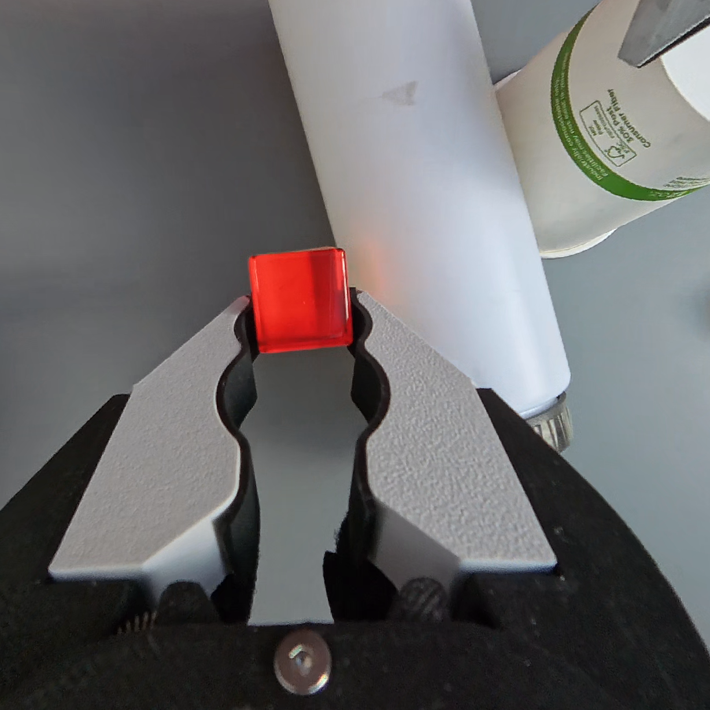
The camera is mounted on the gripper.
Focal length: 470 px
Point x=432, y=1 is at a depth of 152 millimeters.
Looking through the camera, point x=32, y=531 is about 64 millimeters away.
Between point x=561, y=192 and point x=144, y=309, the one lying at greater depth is point x=144, y=309.
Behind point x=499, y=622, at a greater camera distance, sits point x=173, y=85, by 148 millimeters.
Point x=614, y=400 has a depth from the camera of 242 millimeters.
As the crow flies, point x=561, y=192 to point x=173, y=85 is 179 millimeters.
